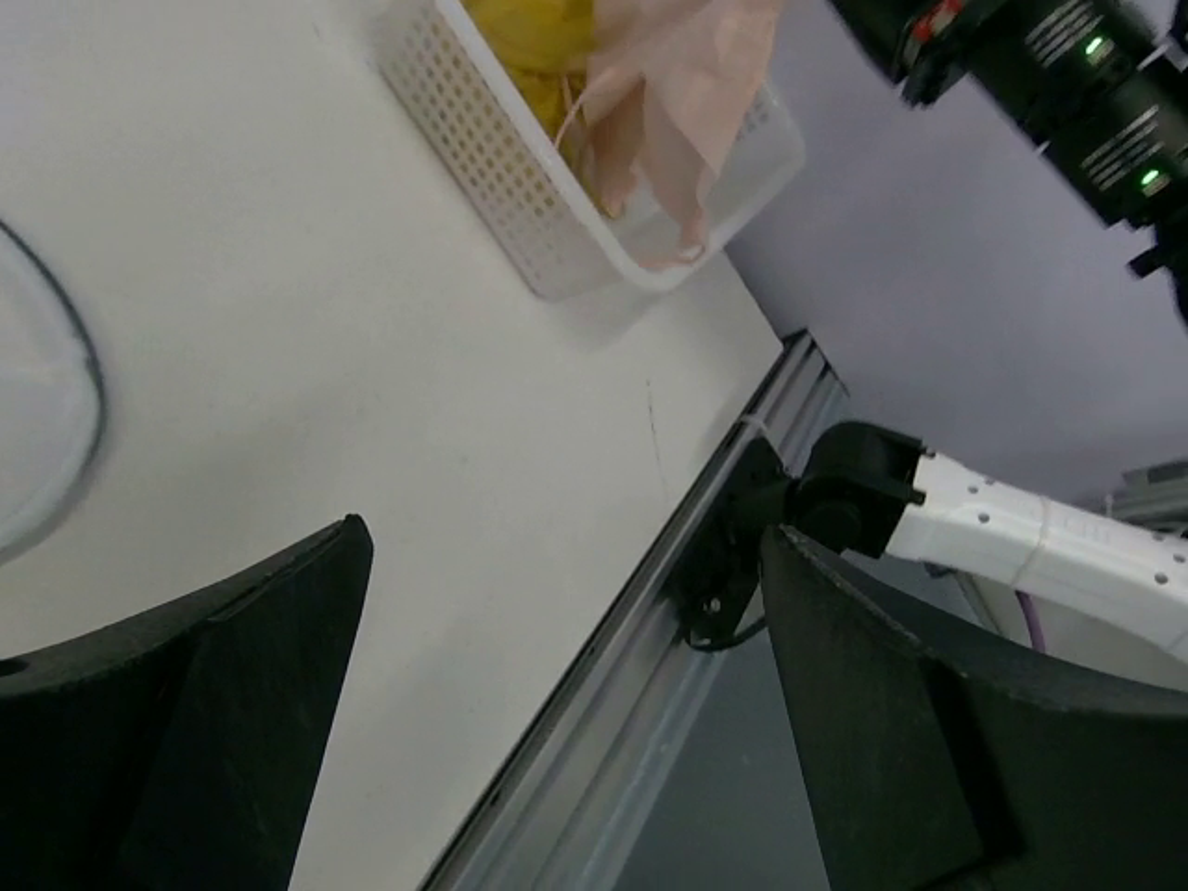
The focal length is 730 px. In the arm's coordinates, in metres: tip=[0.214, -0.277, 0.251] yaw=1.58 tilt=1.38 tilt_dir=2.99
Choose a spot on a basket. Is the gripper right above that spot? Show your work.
Basket: pixel (439, 64)
Where the gripper would land: (211, 663)
Gap right in the image ≈ 0.028 m
Gap up in the image ≈ 0.338 m
Image right, in the arm's axes = (cos(yaw), sin(yaw)) = (cos(1.58), sin(1.58)) = (-0.009, 1.000)
Image up, in the arm's axes = (-sin(yaw), cos(yaw)) = (-1.000, -0.009)
Move = gap right × image right + gap up × image up = 0.028 × (-0.009, 1.000) + 0.338 × (-1.000, -0.009) = (-0.338, 0.025) m
New position = tip + move = (0.214, -0.277) + (-0.338, 0.025) = (-0.124, -0.252) m
Distance to move = √((-0.338)² + 0.025²) = 0.339 m
Lined up (within 0.02 m)? 0.339 ≥ 0.02, so no
